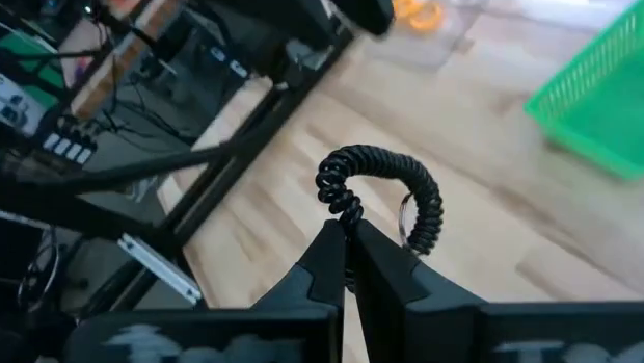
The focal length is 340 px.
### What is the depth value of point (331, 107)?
About 549 millimeters.

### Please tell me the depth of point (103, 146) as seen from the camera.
About 1525 millimeters.

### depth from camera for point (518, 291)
About 315 millimeters.

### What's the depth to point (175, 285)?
About 533 millimeters.

